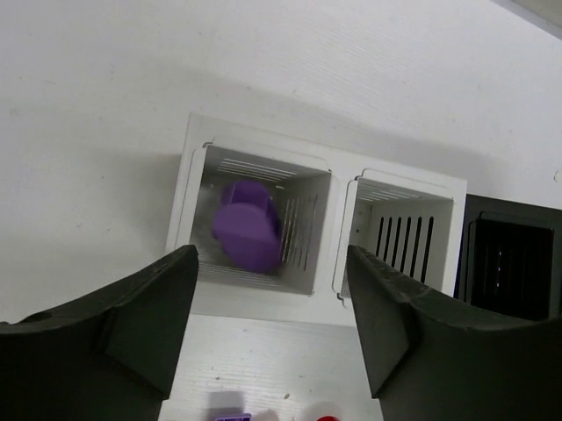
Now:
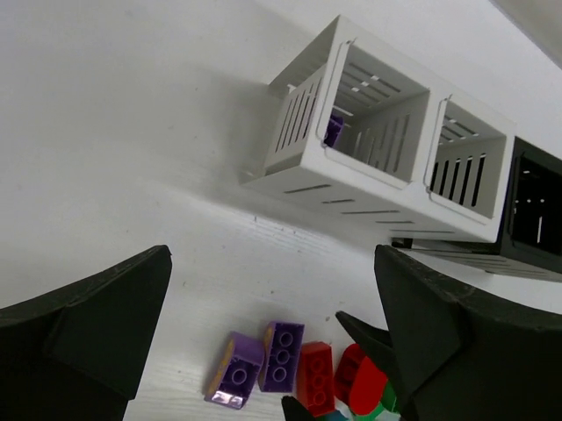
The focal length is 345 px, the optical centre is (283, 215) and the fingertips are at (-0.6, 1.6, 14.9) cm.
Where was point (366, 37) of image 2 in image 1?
[231, 131]
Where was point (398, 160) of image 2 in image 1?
[307, 255]
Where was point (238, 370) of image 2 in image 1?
out of view
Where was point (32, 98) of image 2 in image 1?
out of view
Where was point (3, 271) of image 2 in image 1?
out of view
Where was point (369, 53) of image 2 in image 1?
[235, 149]
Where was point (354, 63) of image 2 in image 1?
[225, 158]
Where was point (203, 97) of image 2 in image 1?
[110, 184]
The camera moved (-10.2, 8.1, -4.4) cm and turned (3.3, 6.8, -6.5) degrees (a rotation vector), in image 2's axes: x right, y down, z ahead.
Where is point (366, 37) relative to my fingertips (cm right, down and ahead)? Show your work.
In image 1: (231, 131)
Lens distortion: small
With the camera's turn undone = (231, 131) rotated by (-3.3, -6.8, 6.5) degrees = (198, 142)
Parallax in x = 198 - 366 = -168 px
Pixels from centre = 198 - 283 = -85 px
Depth = (focal length · move right - pixels from centre · move ahead) / parallax = (345 · (-10.2) - (-85) · (-4.4)) / (-168) = (-3519 - 374) / (-168) = -3893 / (-168) = 23.2 cm
Right of the camera ≈ 5.7 cm
Down from the camera ≈ -12.1 cm
From the fingertips = (right, down, depth) - fingertips = (5.7, -12.1, 23.2) - (-0.6, 1.6, 14.9) = (6.3, -13.7, 8.3) cm
Between the fingers? no
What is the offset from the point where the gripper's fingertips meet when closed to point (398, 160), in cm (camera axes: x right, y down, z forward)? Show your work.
In image 1: (307, 255)
Lens distortion: small
With the camera's turn undone = (307, 255) rotated by (-3.3, -6.8, 6.5) degrees = (260, 275)
Parallax in x = 260 - 398 = -138 px
Pixels from centre = 260 - 283 = -23 px
Depth = (focal length · move right - pixels from centre · move ahead) / parallax = (345 · (-10.2) - (-23) · (-4.4)) / (-138) = (-3519 - 101.2) / (-138) = -3620.2 / (-138) = 26.2 cm
Right of the camera = (x - centre x) · depth / focal length = (398 - 283) · 26.2 / 345 = 8.7 cm
Down from the camera = (y - centre y) · depth / focal length = (160 - 215) · 26.2 / 345 = -4.2 cm
From the fingertips = (right, down, depth) - fingertips = (8.7, -4.2, 26.2) - (-0.6, 1.6, 14.9) = (9.3, -5.8, 11.3) cm
Between the fingers? no
